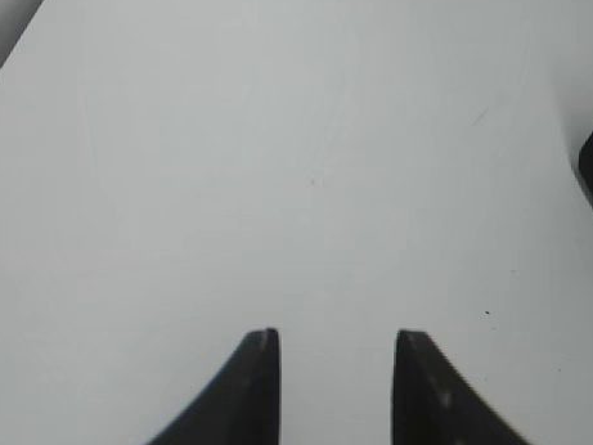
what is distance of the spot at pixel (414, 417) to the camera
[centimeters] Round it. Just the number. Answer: 10
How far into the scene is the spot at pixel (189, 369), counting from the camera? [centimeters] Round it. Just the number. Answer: 36
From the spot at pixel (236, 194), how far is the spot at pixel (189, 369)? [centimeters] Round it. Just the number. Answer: 13
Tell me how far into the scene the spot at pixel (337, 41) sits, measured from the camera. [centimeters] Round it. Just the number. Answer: 57
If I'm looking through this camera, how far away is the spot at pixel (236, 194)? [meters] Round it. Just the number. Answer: 0.45
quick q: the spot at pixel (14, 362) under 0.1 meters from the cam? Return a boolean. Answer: false
